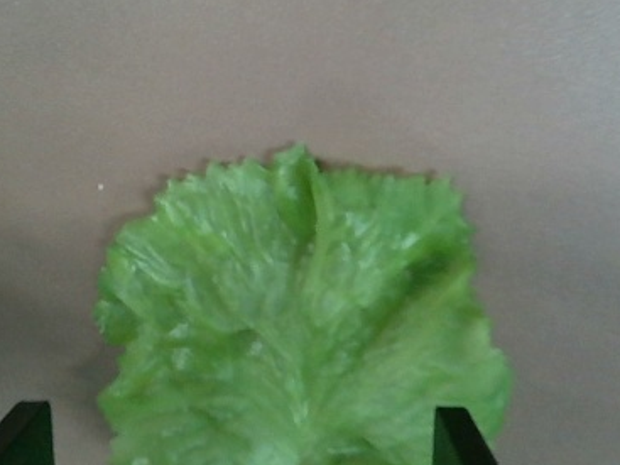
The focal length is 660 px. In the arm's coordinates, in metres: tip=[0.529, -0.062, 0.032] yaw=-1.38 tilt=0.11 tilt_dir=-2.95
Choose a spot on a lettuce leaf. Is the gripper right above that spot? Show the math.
Lettuce leaf: at (296, 349)
Going straight down, the gripper lands at: (253, 368)
Gap right in the image ≈ 0.012 m
Gap up in the image ≈ 0.006 m
Image right, in the arm's axes = (cos(yaw), sin(yaw)) = (cos(-1.38), sin(-1.38)) = (0.190, -0.982)
Image up, in the arm's axes = (-sin(yaw), cos(yaw)) = (0.982, 0.190)
Move = gap right × image right + gap up × image up = 0.012 × (0.190, -0.982) + 0.006 × (0.982, 0.190) = (0.008, -0.011) m
Goal = tip + move = (0.529, -0.062) + (0.008, -0.011) = (0.537, -0.073) m
Distance to move = √(0.008² + (-0.011)²) = 0.014 m
Lined up (within 0.02 m)? 0.014 < 0.02, so yes
